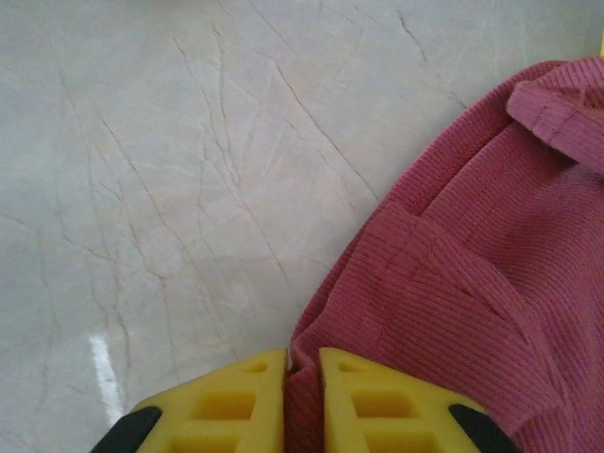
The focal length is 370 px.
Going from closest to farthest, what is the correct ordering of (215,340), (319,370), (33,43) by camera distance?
1. (319,370)
2. (215,340)
3. (33,43)

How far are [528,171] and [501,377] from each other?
66mm

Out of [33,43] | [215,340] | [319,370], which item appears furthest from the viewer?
[33,43]

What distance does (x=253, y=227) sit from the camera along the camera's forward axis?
11.6 centimetres

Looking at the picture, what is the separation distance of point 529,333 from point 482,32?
0.116 meters

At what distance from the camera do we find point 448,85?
135 mm

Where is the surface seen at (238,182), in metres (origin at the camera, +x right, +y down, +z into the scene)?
(-0.019, -0.015, 0.120)

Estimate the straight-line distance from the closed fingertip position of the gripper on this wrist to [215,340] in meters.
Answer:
0.029

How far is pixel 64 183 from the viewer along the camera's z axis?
0.384ft

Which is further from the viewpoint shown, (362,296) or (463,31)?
(463,31)

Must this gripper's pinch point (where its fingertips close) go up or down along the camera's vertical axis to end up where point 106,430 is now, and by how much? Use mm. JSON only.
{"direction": "down", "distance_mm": 20}

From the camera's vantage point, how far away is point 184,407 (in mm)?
64

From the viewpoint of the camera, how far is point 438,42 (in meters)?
0.140

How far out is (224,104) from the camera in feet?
0.419

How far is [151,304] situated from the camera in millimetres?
109

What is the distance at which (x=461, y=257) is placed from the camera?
0.312 feet

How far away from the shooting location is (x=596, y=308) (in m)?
0.103

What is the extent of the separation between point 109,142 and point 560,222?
141 mm

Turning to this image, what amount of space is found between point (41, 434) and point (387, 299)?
9.9cm

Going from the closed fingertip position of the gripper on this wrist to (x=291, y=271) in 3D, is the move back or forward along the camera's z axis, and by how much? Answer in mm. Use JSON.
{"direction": "forward", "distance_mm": 20}

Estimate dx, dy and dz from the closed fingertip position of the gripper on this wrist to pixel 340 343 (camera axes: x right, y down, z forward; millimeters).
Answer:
(9, -6, 2)

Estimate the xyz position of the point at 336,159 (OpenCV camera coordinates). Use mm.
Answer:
(13, -23, 124)

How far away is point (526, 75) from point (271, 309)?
11.4 cm

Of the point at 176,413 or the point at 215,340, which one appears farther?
the point at 215,340

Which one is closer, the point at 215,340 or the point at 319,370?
the point at 319,370

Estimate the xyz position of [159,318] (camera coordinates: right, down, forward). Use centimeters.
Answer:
(-4.0, 2.6, 10.8)
